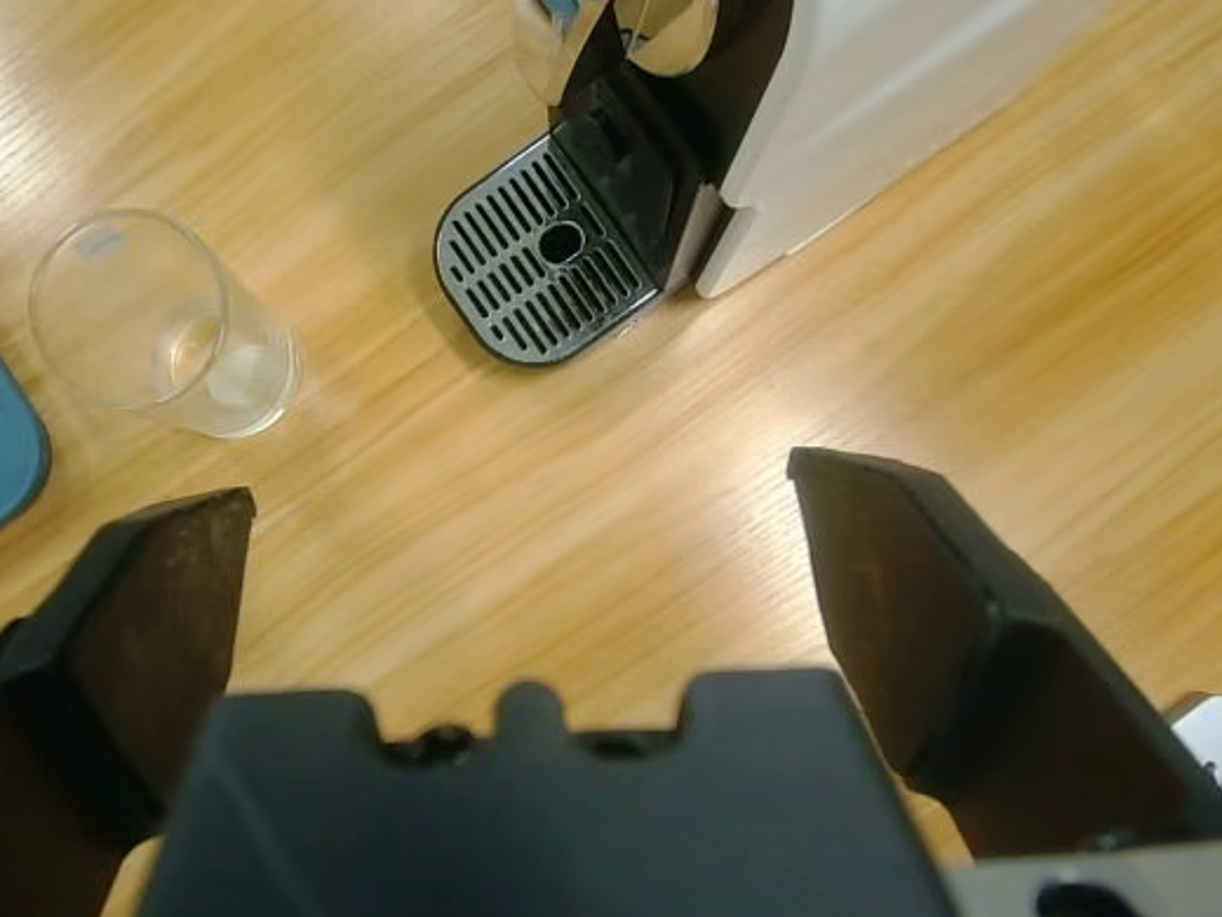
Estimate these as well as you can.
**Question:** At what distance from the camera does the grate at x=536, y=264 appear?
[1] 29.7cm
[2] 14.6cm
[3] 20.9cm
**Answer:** 1

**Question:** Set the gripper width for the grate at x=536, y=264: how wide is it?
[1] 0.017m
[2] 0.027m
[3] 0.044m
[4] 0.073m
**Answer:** 4

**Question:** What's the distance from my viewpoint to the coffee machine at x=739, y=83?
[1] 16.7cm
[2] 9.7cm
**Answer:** 1

